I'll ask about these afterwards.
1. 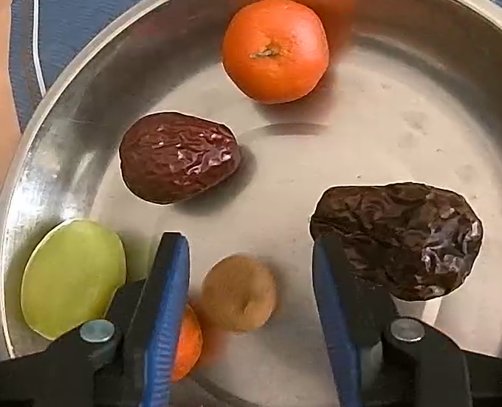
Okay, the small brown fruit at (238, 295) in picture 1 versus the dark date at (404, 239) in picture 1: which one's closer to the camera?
the dark date
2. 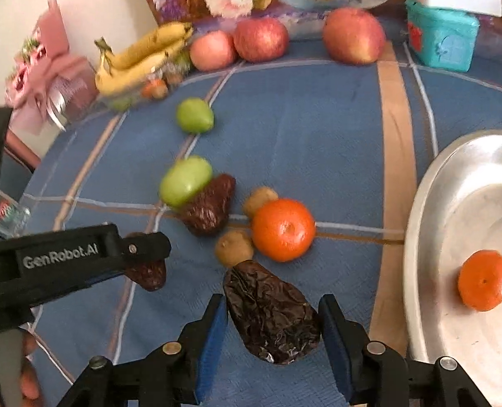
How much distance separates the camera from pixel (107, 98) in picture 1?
around 18.2 cm
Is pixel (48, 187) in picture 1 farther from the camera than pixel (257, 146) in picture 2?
no
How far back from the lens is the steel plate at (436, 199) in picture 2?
around 12.8 cm
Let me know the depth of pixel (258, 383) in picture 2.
around 12.9 cm
